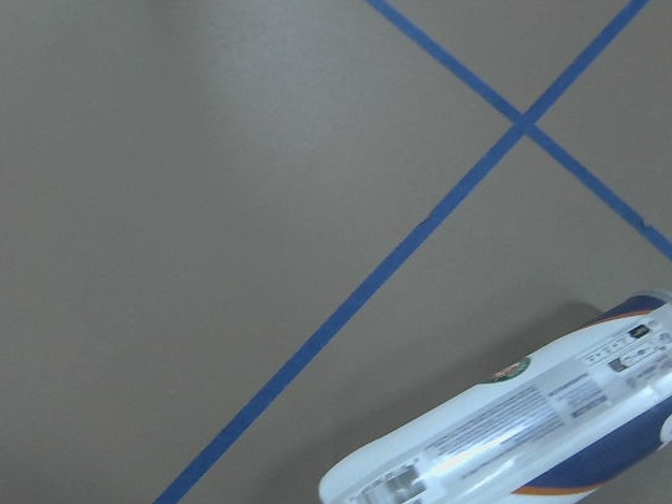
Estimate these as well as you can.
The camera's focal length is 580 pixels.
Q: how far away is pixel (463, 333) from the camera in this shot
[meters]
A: approximately 0.359 m
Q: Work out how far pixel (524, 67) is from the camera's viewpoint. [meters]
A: approximately 0.405 m
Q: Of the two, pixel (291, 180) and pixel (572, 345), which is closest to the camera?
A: pixel (572, 345)
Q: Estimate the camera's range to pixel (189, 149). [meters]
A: approximately 0.373 m
